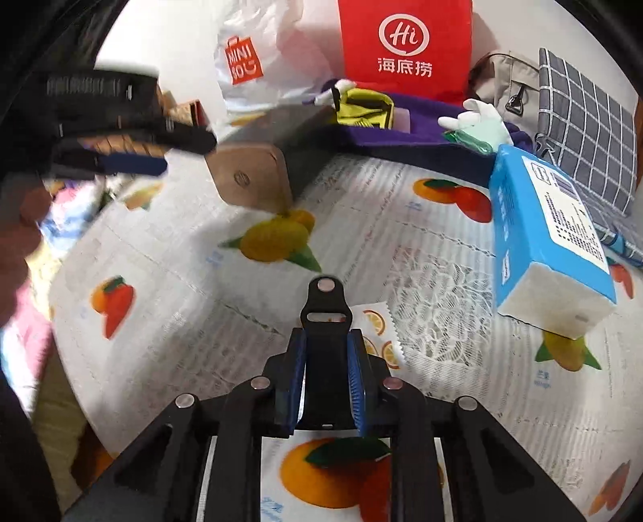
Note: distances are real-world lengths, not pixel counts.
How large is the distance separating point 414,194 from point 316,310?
5.87 inches

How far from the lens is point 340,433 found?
0.105m

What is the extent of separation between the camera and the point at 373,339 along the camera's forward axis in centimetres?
13.4

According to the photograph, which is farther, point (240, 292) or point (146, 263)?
point (146, 263)

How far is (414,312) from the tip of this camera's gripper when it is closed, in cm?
5.5

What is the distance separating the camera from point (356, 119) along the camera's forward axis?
0.823ft

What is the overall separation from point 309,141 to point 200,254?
134mm

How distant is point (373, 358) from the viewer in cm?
9.5

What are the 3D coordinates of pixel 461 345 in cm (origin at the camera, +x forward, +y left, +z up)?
(12.5, -7.8, -4.2)

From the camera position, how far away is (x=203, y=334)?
14.3 centimetres

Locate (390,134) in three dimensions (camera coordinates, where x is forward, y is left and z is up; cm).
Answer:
(22.3, -6.6, 14.4)

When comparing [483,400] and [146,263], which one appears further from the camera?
[146,263]

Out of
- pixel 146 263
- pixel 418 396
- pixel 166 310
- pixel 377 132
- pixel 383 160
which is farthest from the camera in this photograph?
pixel 383 160

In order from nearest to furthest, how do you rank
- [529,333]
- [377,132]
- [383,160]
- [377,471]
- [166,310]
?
[377,471] → [529,333] → [166,310] → [377,132] → [383,160]

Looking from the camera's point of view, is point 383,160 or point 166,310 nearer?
point 166,310

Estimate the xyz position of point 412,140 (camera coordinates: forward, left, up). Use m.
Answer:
(0.213, -0.086, 0.133)

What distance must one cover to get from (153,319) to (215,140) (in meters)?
0.134

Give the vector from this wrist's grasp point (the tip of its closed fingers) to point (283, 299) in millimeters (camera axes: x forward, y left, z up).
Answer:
(25, 29, 20)

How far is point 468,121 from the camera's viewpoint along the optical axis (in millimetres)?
247

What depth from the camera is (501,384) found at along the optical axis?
4.19 inches

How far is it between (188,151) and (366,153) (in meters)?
0.201

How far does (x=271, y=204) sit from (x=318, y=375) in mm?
150

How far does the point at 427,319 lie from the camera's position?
13.8cm

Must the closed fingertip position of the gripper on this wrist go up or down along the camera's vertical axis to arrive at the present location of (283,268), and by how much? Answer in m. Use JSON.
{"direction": "up", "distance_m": 0.040}

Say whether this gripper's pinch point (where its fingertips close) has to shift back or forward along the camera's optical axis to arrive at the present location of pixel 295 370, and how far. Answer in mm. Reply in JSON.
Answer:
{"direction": "back", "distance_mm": 47}

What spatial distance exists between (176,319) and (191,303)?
1.7 centimetres

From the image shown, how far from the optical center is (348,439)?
10.3cm
